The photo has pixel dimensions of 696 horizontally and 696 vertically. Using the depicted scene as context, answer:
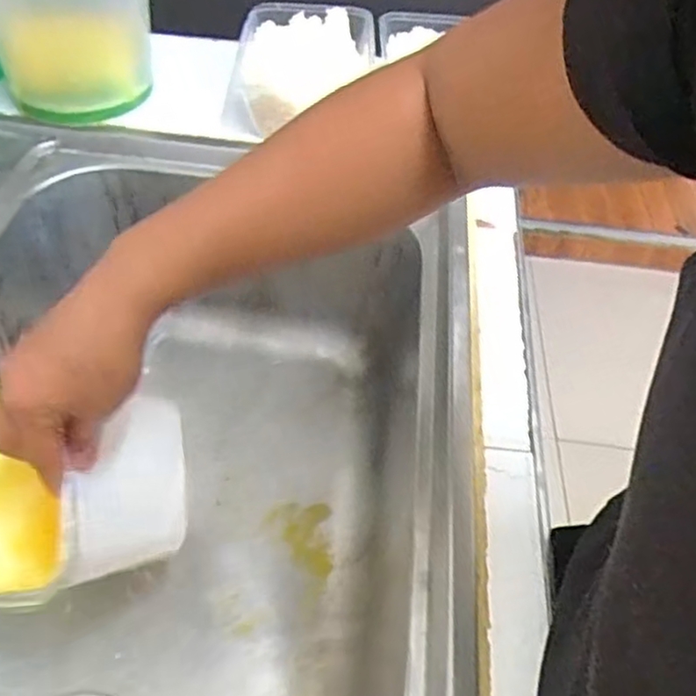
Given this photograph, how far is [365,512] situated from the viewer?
0.569m

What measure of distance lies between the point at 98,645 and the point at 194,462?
0.159 meters

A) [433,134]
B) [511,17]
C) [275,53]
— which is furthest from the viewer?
[275,53]

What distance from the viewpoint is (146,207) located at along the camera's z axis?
0.598 metres

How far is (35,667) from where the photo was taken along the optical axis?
0.483m

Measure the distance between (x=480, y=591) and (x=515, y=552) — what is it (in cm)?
2.8

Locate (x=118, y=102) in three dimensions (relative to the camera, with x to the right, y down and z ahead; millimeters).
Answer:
(-195, -209, 575)

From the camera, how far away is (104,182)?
578 millimetres

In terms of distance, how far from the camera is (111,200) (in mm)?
588

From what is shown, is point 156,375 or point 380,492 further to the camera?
point 156,375

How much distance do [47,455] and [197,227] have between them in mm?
146

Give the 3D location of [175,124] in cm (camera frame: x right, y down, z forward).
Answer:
(-19.9, -25.8, 78.4)

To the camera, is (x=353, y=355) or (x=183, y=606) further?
(x=353, y=355)

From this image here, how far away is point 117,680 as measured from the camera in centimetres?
48.4

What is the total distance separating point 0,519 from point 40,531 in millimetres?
28

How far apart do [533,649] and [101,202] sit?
0.473 metres

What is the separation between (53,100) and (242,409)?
12.36 inches

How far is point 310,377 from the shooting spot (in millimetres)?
666

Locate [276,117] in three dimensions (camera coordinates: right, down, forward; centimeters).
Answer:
(-5.9, -19.0, 56.5)

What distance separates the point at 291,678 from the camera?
49.1 centimetres

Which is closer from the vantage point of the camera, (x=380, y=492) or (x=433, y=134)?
(x=433, y=134)

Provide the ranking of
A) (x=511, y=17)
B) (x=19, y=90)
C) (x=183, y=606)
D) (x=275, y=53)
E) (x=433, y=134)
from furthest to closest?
(x=275, y=53) > (x=19, y=90) > (x=183, y=606) > (x=433, y=134) > (x=511, y=17)

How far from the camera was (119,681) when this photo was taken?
0.484 meters
